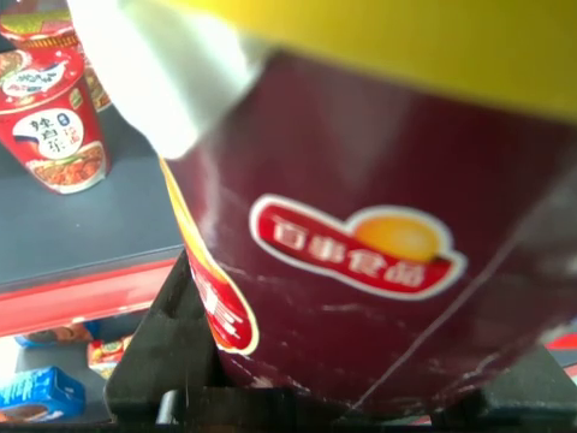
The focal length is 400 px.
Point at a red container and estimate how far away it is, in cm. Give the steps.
Position in the image: (22, 89)
Edge pixels: (11, 52), (46, 186)
Span in pixels = √((46 − 11)² + (186 − 52)²) = 138 px
Physical span ≈ 11.2 cm
Depth = focal length × physical span / span in pixels = 400 × 11.2 / 138 = 32.5 cm
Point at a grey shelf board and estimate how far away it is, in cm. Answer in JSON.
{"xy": [11, 238], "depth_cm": 33.8}
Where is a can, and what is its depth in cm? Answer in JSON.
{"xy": [35, 24], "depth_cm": 36.4}
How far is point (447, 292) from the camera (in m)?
0.04
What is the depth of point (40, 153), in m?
0.32
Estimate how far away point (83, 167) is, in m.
0.35
